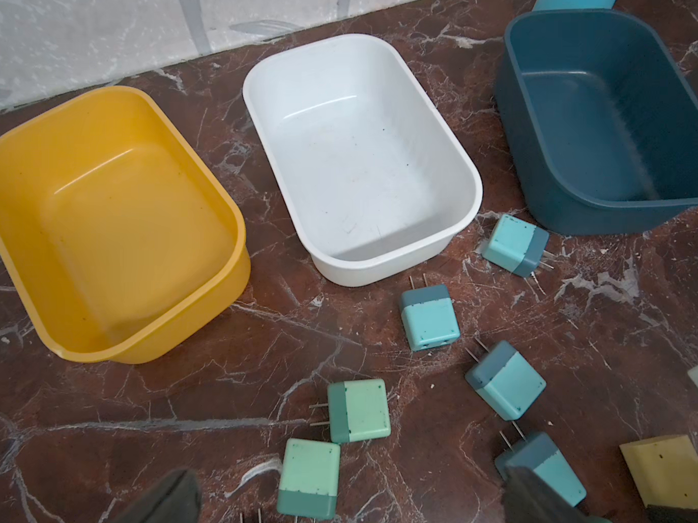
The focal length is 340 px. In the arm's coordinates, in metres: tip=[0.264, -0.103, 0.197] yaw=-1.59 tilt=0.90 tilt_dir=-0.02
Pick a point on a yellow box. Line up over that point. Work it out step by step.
Yellow box: at (110, 220)
Where the gripper would land: (346, 470)
Error right in the picture ≈ -0.240 m
Error up in the picture ≈ 0.212 m
Picture right, in the arm's axes = (cos(yaw), sin(yaw)) = (cos(-1.59), sin(-1.59)) = (-0.019, -1.000)
Picture up, in the arm's axes = (-sin(yaw), cos(yaw)) = (1.000, -0.019)
Move = error right × picture right + error up × picture up = -0.240 × (-0.019, -1.000) + 0.212 × (1.000, -0.019) = (0.217, 0.236) m
New position = tip + move = (0.264, -0.103) + (0.217, 0.236) = (0.481, 0.133) m
Length of the move = √(0.217² + 0.236²) = 0.321 m
Lined up already (within 0.02 m)? 0.321 ≥ 0.02, so no
